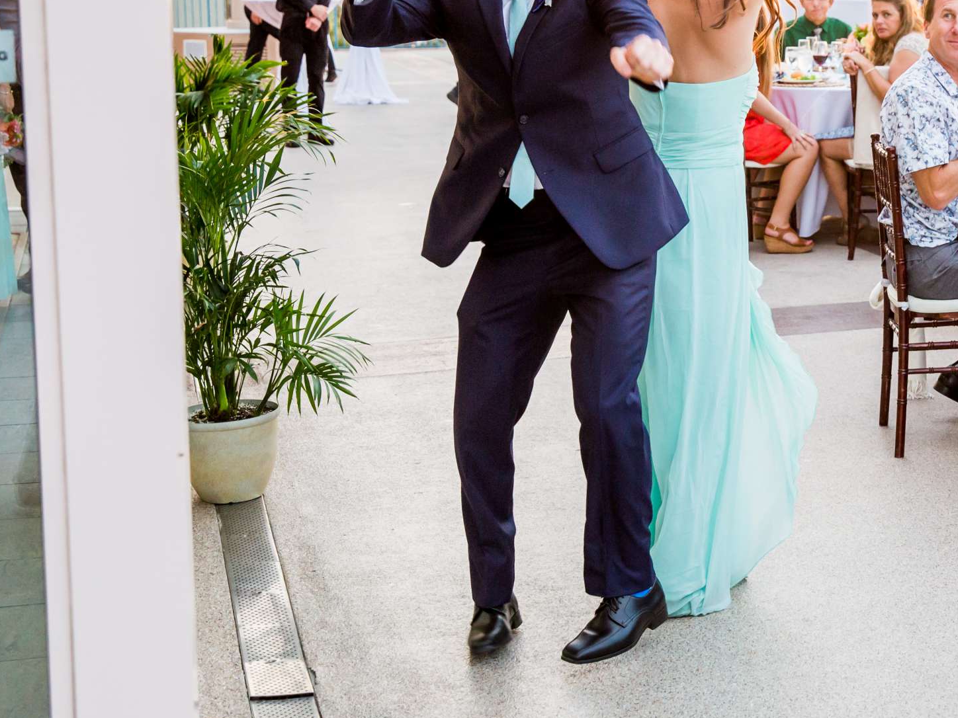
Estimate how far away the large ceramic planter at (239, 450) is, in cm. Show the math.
Endpoints: (277, 409), (203, 500)
True span ≈ 32.4 cm
Span in pixels = √((277 - 203)² + (500 - 409)²) = 117 px
Focal length ≈ 1460 px
Distance from the camera = focal length · true span / span in pixels = 1460 · 32.4 / 117 = 404.3 cm
